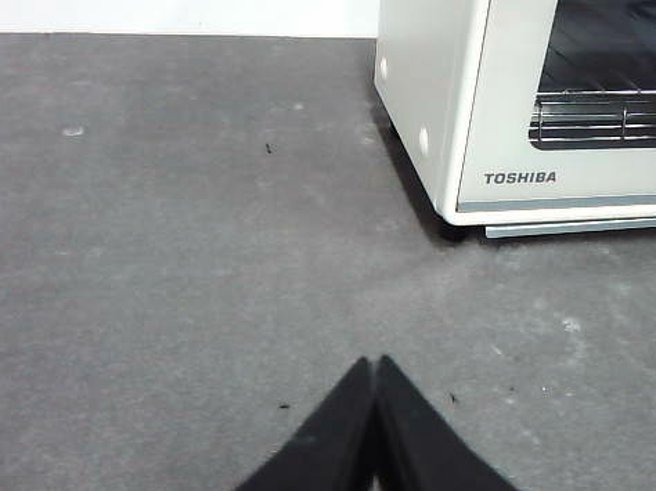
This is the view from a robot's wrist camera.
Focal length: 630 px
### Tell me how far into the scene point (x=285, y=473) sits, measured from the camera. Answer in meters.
0.083 meters

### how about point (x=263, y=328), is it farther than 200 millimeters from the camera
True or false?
true

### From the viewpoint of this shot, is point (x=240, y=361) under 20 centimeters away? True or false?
false

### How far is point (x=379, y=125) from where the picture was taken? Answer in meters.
0.517 meters

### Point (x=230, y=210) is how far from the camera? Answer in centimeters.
40.2 centimeters

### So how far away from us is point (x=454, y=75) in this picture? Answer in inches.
11.9 inches

